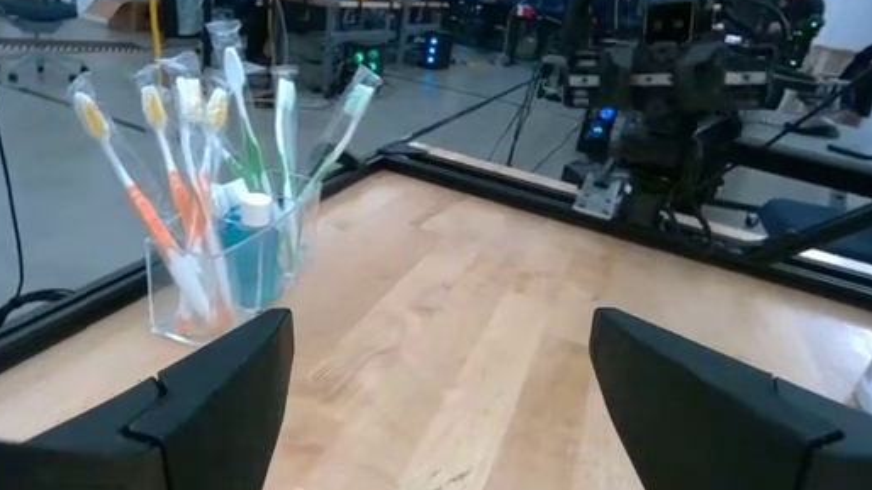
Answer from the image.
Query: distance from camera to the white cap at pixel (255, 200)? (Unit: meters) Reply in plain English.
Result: The white cap at pixel (255, 200) sits 0.420 meters from the camera.
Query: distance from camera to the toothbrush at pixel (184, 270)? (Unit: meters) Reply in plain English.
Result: The toothbrush at pixel (184, 270) sits 0.384 meters from the camera.
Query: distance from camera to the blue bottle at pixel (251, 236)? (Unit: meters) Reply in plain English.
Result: The blue bottle at pixel (251, 236) sits 0.410 meters from the camera.
